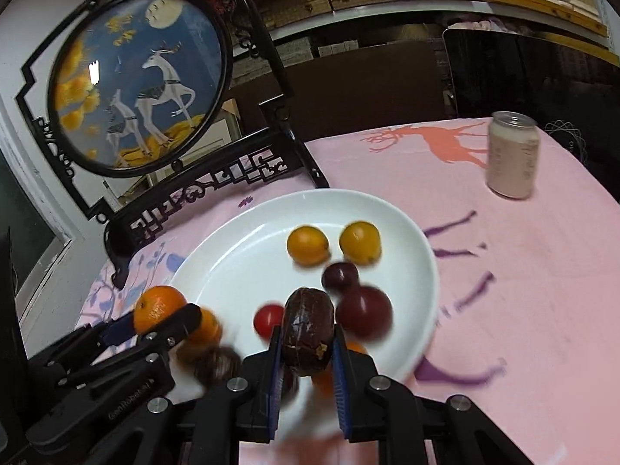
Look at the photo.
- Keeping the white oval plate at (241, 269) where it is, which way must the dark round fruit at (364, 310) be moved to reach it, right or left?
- Left
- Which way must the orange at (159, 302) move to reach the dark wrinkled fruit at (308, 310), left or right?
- Right
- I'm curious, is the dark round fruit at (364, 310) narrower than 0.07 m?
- Yes
